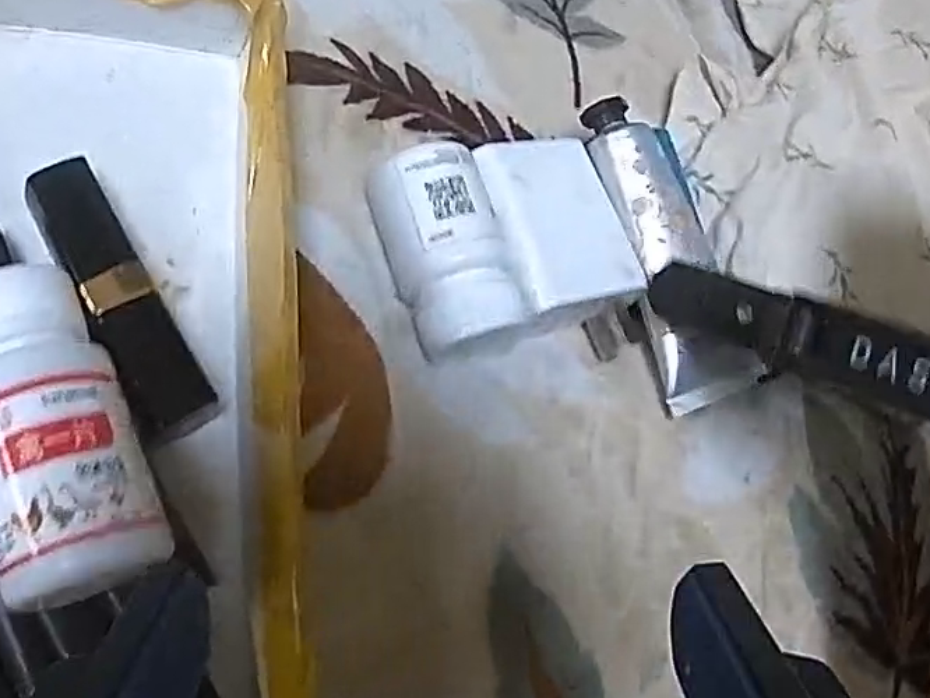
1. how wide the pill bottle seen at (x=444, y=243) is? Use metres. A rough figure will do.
around 0.03 metres
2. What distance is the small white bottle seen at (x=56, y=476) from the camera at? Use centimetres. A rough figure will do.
around 13 centimetres
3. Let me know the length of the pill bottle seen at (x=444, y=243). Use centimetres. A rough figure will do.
around 6 centimetres
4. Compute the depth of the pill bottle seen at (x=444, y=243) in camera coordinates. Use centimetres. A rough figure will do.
around 23 centimetres
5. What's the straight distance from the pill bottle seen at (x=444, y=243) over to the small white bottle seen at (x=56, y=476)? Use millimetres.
around 125 millimetres
